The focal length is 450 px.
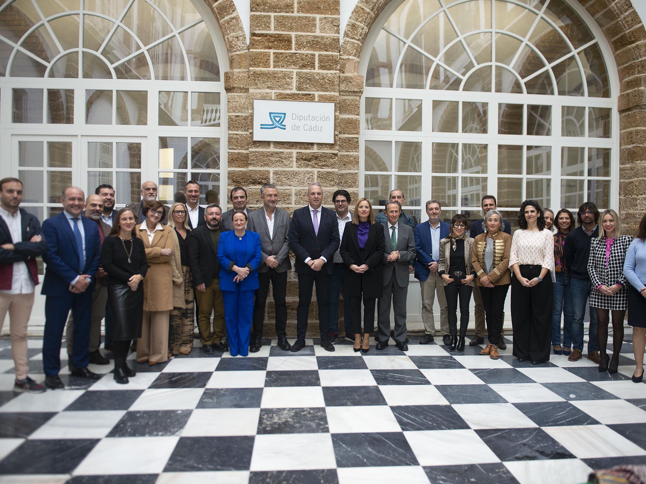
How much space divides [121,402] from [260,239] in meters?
2.13

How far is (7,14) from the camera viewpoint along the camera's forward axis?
17.8 ft

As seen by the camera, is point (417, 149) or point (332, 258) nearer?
point (332, 258)

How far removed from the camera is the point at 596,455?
8.74 ft

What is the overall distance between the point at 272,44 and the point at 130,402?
4.09m

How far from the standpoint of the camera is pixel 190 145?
5665 millimetres

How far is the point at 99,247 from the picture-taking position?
12.7ft

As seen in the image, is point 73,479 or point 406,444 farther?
point 406,444

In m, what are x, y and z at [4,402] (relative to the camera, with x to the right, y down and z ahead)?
(-1.82, 0.92, 2.59)

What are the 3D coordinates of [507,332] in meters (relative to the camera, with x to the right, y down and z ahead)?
(2.47, 1.21, 5.92)

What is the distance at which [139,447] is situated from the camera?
2674 millimetres

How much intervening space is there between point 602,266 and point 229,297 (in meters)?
3.73

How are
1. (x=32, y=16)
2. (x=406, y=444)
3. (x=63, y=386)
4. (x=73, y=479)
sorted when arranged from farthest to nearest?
(x=32, y=16) > (x=63, y=386) > (x=406, y=444) > (x=73, y=479)

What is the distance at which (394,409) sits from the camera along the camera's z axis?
3.30 metres

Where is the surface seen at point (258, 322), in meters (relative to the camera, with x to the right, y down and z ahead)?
(-0.70, 0.88, 4.84)

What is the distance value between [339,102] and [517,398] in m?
3.76

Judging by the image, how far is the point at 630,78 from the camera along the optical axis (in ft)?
19.6

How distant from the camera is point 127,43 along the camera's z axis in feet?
18.3

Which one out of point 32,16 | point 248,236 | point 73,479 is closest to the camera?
point 73,479

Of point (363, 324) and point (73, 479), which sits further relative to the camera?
point (363, 324)

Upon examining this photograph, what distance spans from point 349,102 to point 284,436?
4019mm

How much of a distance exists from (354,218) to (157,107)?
9.56 feet

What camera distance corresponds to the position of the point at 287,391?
143 inches
